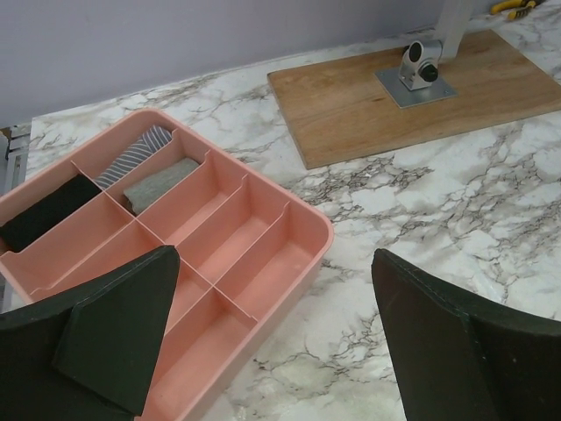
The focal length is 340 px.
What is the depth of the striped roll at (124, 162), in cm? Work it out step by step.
Physical size ≈ 10.6 cm
Opposite edges: (97, 185), (166, 130)
Apparent size = √((166 - 97)² + (185 - 130)²) = 88 px
Distance = focal length × physical size / apparent size = 340 × 10.6 / 88 = 41.0 cm
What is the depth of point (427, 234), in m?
0.42
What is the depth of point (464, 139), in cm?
50.2
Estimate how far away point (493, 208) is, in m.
0.43
